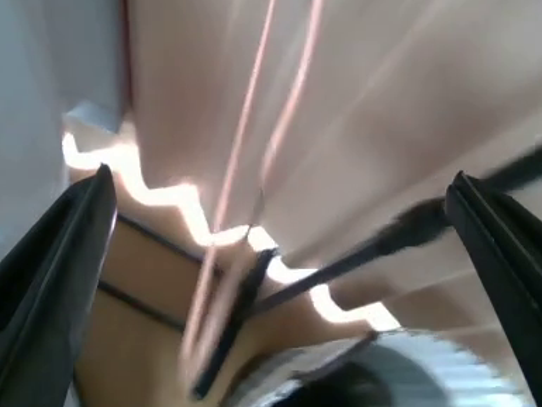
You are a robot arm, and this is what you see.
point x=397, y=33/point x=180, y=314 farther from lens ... Point x=180, y=314
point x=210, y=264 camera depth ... 1.073 m
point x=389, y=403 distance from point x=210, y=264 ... 0.492 m
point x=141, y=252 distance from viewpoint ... 1.042 m
